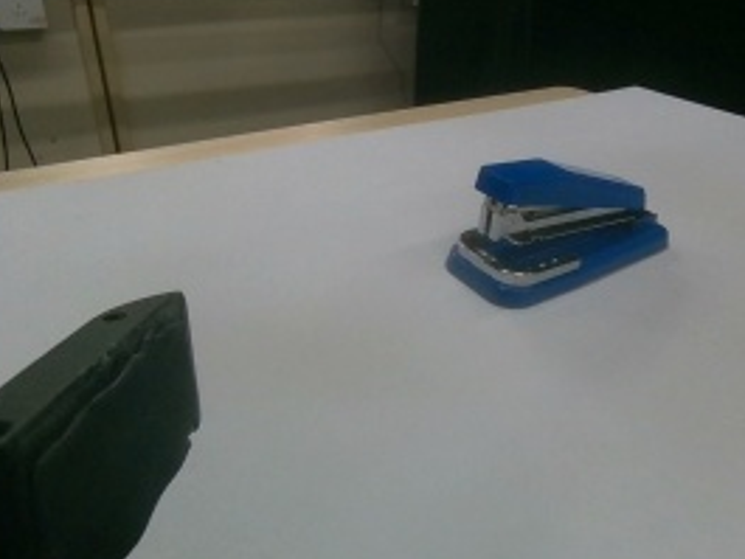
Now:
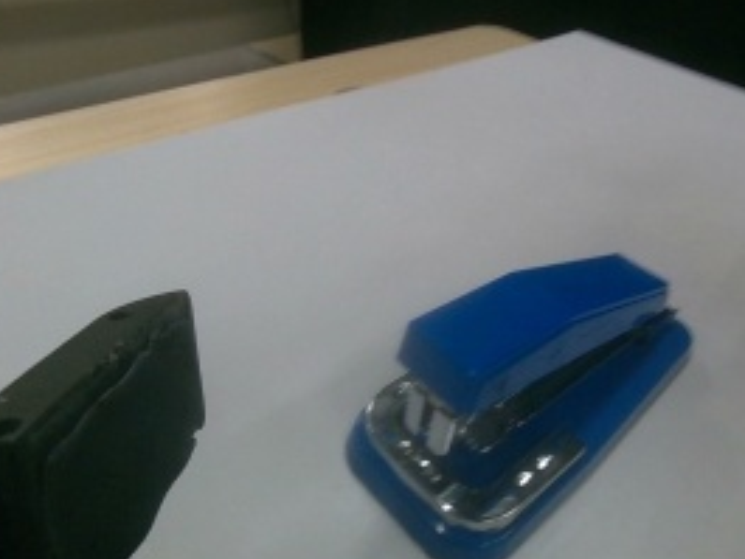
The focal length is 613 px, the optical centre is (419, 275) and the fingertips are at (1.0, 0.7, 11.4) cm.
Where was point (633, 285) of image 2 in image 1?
[618, 183]
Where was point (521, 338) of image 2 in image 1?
[538, 175]
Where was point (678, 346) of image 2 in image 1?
[657, 237]
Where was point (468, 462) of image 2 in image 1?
[505, 248]
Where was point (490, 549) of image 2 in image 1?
[518, 294]
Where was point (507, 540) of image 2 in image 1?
[529, 295]
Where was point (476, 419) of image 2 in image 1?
[512, 221]
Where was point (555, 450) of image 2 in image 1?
[562, 256]
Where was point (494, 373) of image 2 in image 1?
[522, 184]
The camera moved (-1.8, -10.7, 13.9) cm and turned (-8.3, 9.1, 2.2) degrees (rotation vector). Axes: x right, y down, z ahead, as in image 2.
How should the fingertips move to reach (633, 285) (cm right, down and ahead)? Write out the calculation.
Match in image 1: (618, 183)
Lens distortion: small
With the camera's turn undone = (618, 183) rotated by (8.3, -9.1, -2.2) degrees = (514, 89)
Disparity in y = 89 − 285 = -196 px
Pixels from centre = 89 − 275 = -186 px
Depth = (focal length × move down − pixels from centre × move ahead) ÷ disparity = (613 × (-10.7) − (-186) × 13.9) ÷ (-196) = (-6559.1 − (-2585.4)) ÷ (-196) = -3973.7 ÷ (-196) = 20.3 cm
Right of the camera = (x − centre x) × depth ÷ focal length = (633 − 419) × 20.3 ÷ 613 = 7.1 cm
Down from the camera = (y − centre y) × depth ÷ focal length = (285 − 275) × 20.3 ÷ 613 = 0.3 cm
Offset = (right, down, depth) − fingertips = (7.1, 0.3, 20.3) − (1.0, 0.7, 11.4) = (6.1, -0.4, 8.9) cm
Would closing now pinch that exact spot? no
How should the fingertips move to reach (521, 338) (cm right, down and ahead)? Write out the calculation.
Match in image 1: (538, 175)
Lens distortion: small
With the camera's turn undone = (538, 175) rotated by (8.3, -9.1, -2.2) degrees = (436, 81)
Disparity in y = 81 − 338 = -257 px
Pixels from centre = 81 − 275 = -194 px
Depth = (focal length × move down − pixels from centre × move ahead) ÷ disparity = (613 × (-10.7) − (-194) × 13.9) ÷ (-257) = (-6559.1 − (-2696.6)) ÷ (-257) = -3862.5 ÷ (-257) = 15.0 cm
Right of the camera = (x − centre x) × depth ÷ focal length = (521 − 419) × 15.0 ÷ 613 = 2.5 cm
Down from the camera = (y − centre y) × depth ÷ focal length = (338 − 275) × 15.0 ÷ 613 = 1.5 cm
Offset = (right, down, depth) − fingertips = (2.5, 1.5, 15.0) − (1.0, 0.7, 11.4) = (1.5, 0.8, 3.6) cm
Would closing now pinch that exact spot? no
